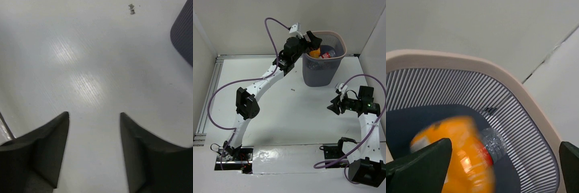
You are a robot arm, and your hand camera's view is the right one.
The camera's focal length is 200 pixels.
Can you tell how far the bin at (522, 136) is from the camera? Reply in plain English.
The camera sees the bin at (522, 136) at a depth of 36.0 cm.
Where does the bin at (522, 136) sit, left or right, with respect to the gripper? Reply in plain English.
The side of the gripper that the bin at (522, 136) is on is the right.
